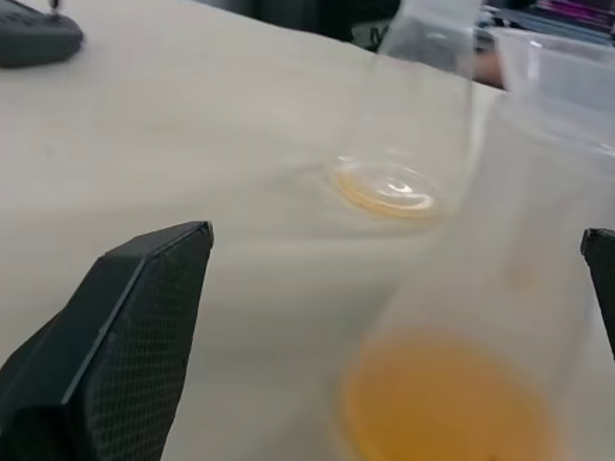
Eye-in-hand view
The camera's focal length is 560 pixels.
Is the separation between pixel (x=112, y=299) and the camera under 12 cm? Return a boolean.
true

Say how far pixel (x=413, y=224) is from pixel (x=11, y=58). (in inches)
roughly 13.0 in

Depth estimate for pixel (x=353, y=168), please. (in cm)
Roughly 38.1 cm.

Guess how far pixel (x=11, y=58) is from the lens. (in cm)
It's roughly 43.3 cm from the lens.

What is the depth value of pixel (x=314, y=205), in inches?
Depth: 13.1 in.

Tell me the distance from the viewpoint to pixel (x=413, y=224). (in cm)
About 33.3 cm.

